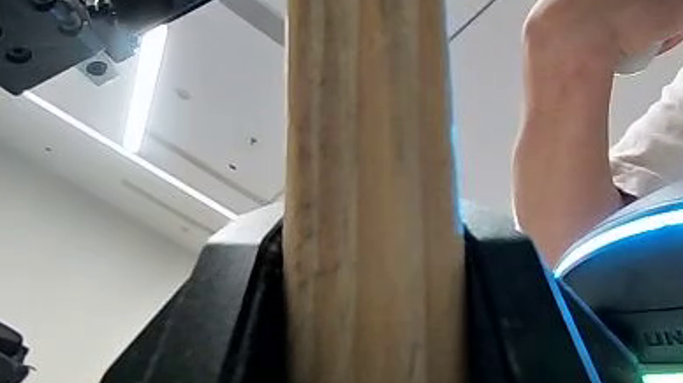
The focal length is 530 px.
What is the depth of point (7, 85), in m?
0.143
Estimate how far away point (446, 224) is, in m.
0.070
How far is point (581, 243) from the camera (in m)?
0.153
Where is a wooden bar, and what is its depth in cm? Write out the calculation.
Location: (370, 225)
Edge pixels: (288, 142), (449, 141)
Size in the image = sqrt((449 - 288)^2 + (142 - 141)^2) = 161 px
Physical size ≈ 2.2 cm
Depth = focal length * physical size / size in the image = 530 * 2.2 / 161 = 7.2 cm
